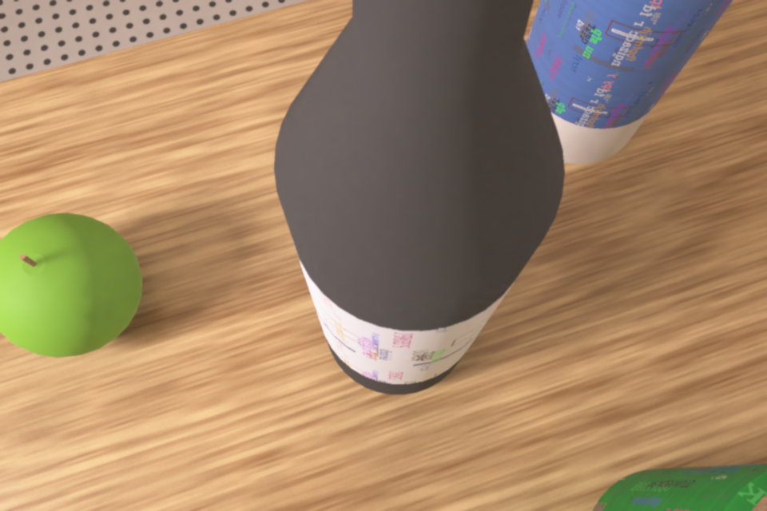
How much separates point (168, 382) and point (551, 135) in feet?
0.831

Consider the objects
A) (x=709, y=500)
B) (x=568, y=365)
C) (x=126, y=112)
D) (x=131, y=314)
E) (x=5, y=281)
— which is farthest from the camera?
(x=126, y=112)

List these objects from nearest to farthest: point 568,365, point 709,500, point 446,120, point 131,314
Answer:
point 446,120, point 709,500, point 131,314, point 568,365

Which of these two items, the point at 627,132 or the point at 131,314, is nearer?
the point at 131,314

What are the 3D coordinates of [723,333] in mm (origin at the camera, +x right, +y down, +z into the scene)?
(179, 41, 351)

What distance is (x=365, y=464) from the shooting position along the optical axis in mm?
327

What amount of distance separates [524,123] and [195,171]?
0.911 feet

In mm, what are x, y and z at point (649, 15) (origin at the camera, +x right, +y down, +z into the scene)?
(105, -94, 262)

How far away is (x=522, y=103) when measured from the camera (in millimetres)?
132

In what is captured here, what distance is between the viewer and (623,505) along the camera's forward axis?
0.283 m

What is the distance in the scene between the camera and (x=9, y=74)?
4.592ft

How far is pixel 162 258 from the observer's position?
0.360 meters

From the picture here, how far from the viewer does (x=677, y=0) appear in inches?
9.94

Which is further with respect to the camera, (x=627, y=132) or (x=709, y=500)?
(x=627, y=132)

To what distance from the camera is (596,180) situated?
1.241 ft

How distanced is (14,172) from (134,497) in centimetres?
19.3

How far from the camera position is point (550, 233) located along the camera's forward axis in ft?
1.206

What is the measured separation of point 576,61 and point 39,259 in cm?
25.5

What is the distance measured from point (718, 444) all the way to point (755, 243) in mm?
113

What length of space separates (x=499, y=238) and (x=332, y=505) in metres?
0.215

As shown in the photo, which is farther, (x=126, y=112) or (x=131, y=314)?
(x=126, y=112)

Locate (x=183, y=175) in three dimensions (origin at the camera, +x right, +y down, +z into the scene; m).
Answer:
(-0.113, -0.045, 0.376)

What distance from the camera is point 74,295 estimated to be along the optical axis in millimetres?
293
